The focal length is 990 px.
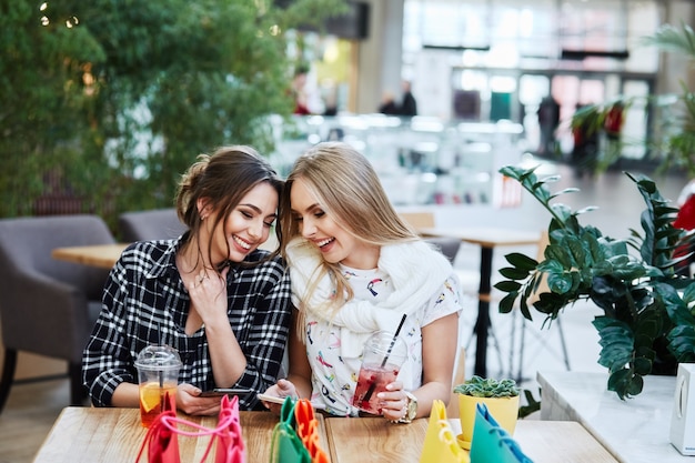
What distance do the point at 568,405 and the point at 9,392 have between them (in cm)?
377

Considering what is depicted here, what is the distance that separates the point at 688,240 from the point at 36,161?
445cm

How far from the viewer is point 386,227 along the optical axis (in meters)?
2.56

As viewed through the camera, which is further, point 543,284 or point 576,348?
point 576,348

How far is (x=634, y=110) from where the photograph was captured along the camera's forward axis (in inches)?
933

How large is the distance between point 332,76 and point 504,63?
520cm

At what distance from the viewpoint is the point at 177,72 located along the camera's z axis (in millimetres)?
6672

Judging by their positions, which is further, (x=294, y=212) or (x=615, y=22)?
(x=615, y=22)

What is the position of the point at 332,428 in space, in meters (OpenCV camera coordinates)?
(-0.03, 0.44, 2.20)

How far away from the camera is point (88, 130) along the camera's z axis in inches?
253

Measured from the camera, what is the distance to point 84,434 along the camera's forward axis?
2102 mm

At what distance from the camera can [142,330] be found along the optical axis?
249 cm

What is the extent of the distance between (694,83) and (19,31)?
18371mm

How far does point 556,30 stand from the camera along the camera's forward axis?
2111cm

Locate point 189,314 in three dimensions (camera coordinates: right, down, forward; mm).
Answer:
(-406, 214, 2535)

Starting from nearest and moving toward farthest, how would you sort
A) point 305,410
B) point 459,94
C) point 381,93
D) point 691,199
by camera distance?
point 305,410 < point 691,199 < point 381,93 < point 459,94

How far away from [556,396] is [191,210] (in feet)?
3.49

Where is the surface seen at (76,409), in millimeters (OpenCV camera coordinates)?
(-621, 407, 2262)

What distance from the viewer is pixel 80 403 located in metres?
4.88

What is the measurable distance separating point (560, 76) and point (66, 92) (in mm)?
18657

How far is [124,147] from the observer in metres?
6.72

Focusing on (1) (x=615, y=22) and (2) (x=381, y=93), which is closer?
(2) (x=381, y=93)

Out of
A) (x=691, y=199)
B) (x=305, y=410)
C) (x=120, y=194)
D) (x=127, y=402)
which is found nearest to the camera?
(x=305, y=410)
